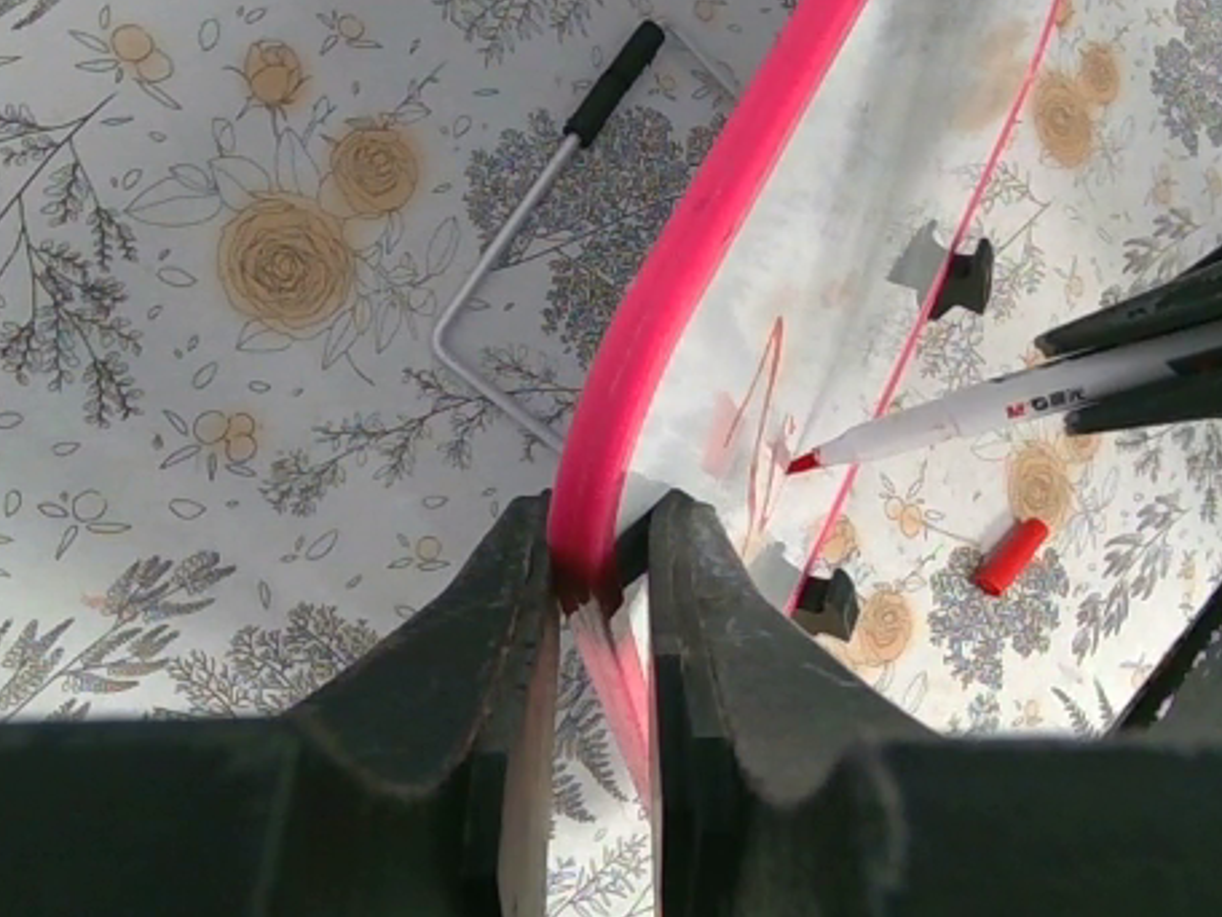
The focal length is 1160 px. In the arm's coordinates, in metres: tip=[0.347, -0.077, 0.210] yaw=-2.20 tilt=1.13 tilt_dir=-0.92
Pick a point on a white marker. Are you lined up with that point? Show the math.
White marker: pixel (1073, 382)
Spot straight below the gripper: (254, 558)
Gap right in the picture: about 0.108 m
Gap up in the picture: about 0.030 m
Picture right, in the arm's axes = (cos(yaw), sin(yaw)) = (cos(-2.20), sin(-2.20)) = (-0.589, -0.808)
Picture up, in the arm's axes = (-sin(yaw), cos(yaw)) = (0.808, -0.589)
Move = gap right * picture right + gap up * picture up = 0.108 * (-0.589, -0.808) + 0.030 * (0.808, -0.589) = (-0.039, -0.105) m
New position = tip + move = (0.347, -0.077) + (-0.039, -0.105) = (0.308, -0.182) m
Distance to move = sqrt((-0.039)^2 + (-0.105)^2) = 0.112 m
Lined up (within 0.02 m)? 0.112 >= 0.02, so no
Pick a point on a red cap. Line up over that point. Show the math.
Red cap: pixel (992, 577)
Spot straight below the gripper: (254, 558)
Gap right in the picture: about 0.289 m
Gap up in the picture: about -0.004 m
Picture right, in the arm's axes = (cos(yaw), sin(yaw)) = (cos(-2.20), sin(-2.20)) = (-0.589, -0.808)
Picture up, in the arm's axes = (-sin(yaw), cos(yaw)) = (0.808, -0.589)
Move = gap right * picture right + gap up * picture up = 0.289 * (-0.589, -0.808) + (-0.004) * (0.808, -0.589) = (-0.173, -0.231) m
New position = tip + move = (0.347, -0.077) + (-0.173, -0.231) = (0.174, -0.308) m
Distance to move = sqrt((-0.173)^2 + (-0.231)^2) = 0.289 m
Lined up already (within 0.02 m)? 0.289 >= 0.02, so no
